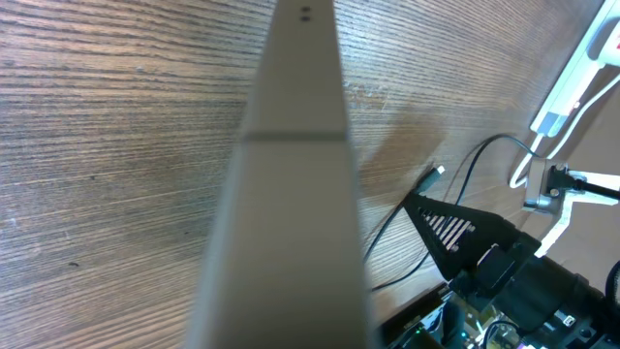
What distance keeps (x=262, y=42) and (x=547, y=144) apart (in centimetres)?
56.9

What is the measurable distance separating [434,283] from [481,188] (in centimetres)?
20.0

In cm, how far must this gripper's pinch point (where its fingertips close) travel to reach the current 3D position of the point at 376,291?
31.4

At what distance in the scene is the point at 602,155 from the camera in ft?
2.258

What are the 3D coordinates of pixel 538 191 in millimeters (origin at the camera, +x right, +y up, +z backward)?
(186, -13, -254)

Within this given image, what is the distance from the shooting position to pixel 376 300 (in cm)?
39.6

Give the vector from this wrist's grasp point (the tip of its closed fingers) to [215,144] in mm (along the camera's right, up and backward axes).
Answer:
(-44, 48, -54)

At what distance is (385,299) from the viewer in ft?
1.362

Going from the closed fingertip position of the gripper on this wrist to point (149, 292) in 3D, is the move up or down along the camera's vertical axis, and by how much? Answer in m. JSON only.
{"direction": "down", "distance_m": 0.030}

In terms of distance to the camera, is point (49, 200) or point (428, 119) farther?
point (428, 119)

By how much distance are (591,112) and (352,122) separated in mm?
680

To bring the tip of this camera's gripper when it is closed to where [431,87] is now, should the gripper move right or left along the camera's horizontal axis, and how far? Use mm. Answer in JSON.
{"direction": "right", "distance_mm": 92}

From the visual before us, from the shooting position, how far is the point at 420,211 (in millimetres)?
289

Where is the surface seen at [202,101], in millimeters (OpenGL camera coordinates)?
(-46, 32, -135)

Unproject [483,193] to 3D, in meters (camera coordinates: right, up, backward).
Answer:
(0.248, -0.025, -0.447)

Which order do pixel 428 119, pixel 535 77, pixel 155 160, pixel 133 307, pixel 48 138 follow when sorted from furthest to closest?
pixel 535 77
pixel 428 119
pixel 133 307
pixel 155 160
pixel 48 138

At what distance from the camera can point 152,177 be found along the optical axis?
0.453ft

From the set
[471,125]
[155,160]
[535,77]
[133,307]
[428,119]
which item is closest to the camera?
[155,160]

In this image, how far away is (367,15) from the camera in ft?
0.541

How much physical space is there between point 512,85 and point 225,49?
31.5 cm

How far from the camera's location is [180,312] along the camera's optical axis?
19.2 cm

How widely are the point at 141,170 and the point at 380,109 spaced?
0.148m

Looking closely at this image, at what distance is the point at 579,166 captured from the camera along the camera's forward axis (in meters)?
0.718

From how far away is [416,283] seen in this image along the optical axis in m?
0.467

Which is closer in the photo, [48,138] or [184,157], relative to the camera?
[48,138]

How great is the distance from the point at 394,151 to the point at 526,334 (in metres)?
0.166

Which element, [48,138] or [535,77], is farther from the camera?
[535,77]
